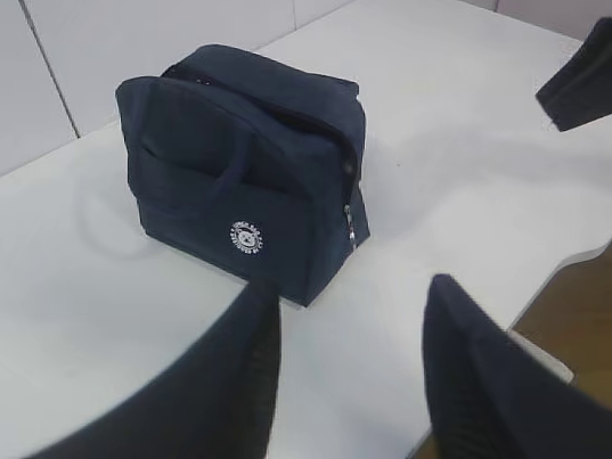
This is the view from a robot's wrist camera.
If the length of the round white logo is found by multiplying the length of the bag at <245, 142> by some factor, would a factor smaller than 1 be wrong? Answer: No.
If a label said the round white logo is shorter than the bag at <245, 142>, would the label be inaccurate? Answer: No.
